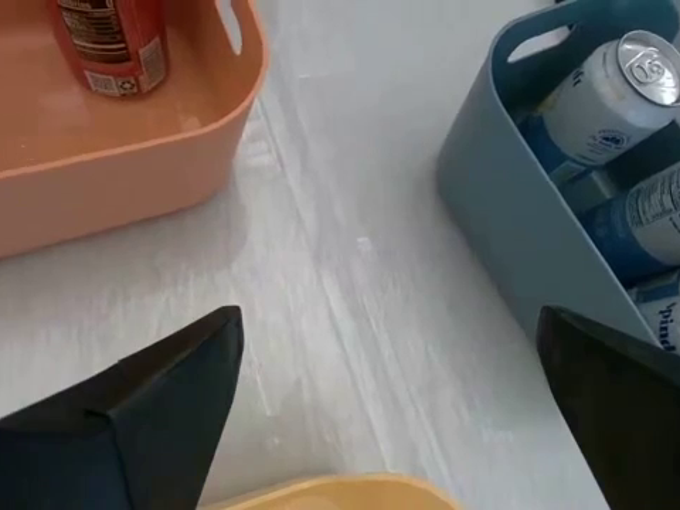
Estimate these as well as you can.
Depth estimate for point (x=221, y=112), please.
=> About 31.9 cm
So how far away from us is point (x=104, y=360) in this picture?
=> About 28.1 cm
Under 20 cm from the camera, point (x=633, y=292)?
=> No
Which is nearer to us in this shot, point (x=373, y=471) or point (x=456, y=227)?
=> Point (x=373, y=471)
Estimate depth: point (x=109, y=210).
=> About 25.3 cm
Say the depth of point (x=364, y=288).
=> About 33.0 cm
